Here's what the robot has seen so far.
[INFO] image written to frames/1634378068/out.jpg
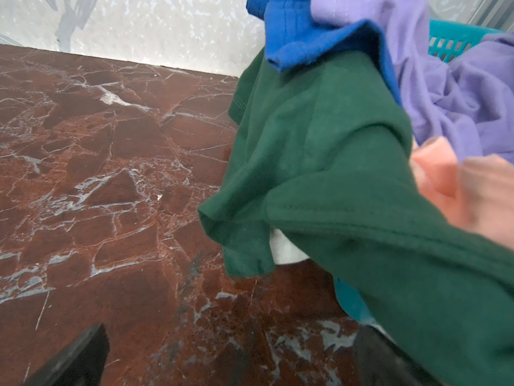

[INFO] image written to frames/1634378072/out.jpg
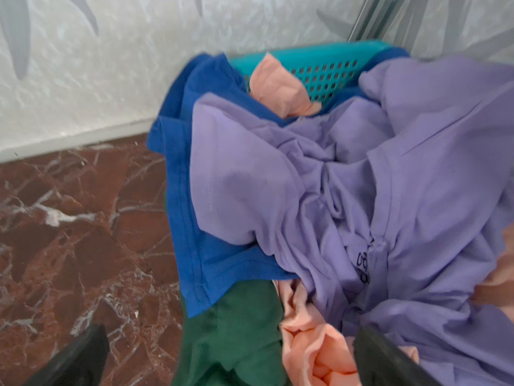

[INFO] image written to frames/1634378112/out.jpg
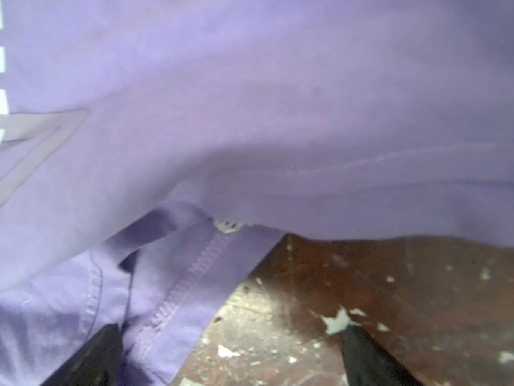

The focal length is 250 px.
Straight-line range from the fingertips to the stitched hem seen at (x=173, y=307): 0.028 meters.
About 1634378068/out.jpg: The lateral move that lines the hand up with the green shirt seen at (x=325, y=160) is 0.042 meters to the right.
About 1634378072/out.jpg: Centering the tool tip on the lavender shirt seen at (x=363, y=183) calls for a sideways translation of 0.129 meters to the right.
